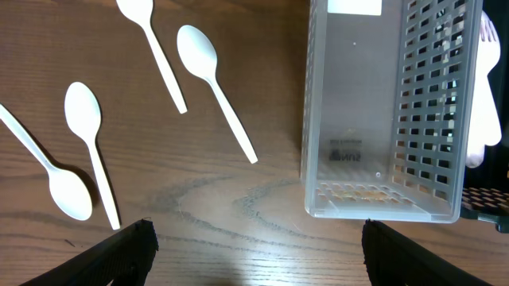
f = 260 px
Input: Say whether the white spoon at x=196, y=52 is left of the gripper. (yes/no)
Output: yes
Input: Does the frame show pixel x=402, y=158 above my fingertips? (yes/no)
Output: yes
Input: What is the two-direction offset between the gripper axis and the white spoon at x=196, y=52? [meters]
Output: left 0.065 meters and up 0.038 meters
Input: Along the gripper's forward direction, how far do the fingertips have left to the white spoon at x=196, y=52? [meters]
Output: 0.225 meters
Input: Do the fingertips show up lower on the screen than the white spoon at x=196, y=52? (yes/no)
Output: yes
